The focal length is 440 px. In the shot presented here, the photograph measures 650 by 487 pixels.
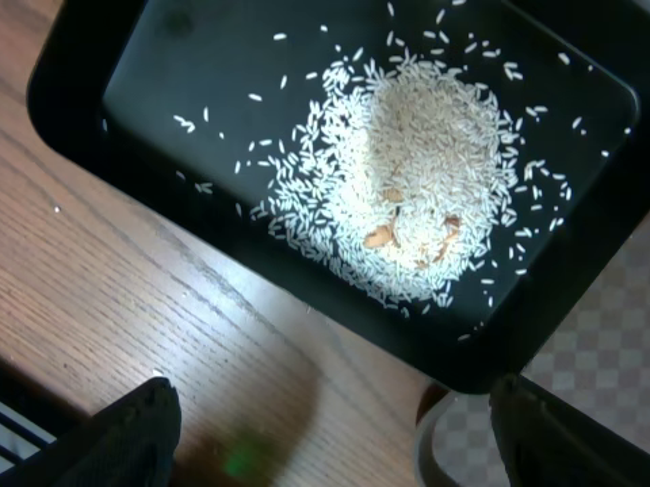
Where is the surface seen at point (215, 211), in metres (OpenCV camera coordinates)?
(-0.060, -0.018, 0.245)

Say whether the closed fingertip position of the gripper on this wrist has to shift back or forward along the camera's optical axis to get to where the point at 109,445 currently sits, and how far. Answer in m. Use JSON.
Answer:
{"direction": "back", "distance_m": 0.023}

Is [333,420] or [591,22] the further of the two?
[333,420]

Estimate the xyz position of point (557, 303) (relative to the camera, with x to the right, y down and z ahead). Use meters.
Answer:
(0.118, 0.031, 0.221)

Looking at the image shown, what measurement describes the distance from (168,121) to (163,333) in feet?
0.411

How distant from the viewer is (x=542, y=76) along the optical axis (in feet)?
0.729

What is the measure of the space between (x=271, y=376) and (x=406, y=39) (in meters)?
0.206

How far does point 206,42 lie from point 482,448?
0.284 m

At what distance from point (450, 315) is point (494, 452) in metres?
0.096

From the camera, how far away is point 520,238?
0.789 ft

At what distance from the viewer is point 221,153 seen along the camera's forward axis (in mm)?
240

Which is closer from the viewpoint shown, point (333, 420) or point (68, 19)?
point (68, 19)

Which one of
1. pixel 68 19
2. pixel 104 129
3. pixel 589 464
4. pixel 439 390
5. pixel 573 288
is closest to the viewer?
pixel 589 464

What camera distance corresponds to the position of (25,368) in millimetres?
279

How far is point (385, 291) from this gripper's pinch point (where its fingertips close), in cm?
15.9

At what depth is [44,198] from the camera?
0.254 meters

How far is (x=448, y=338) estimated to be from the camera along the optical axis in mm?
255

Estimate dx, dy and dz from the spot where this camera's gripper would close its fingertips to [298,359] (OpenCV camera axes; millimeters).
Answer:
(-16, 36, 172)

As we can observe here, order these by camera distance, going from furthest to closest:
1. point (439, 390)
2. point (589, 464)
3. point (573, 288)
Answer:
point (439, 390) > point (573, 288) > point (589, 464)

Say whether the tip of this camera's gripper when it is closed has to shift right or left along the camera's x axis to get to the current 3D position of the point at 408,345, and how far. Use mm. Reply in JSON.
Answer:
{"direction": "right", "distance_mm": 44}

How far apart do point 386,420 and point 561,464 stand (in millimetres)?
217

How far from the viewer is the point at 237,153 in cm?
24.0

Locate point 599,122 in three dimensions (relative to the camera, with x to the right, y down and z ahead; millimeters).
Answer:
(143, -63, 226)

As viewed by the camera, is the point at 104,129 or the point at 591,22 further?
the point at 104,129

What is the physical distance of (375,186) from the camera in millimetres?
236

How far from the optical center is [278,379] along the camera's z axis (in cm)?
27.1

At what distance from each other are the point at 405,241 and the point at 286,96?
0.100 m
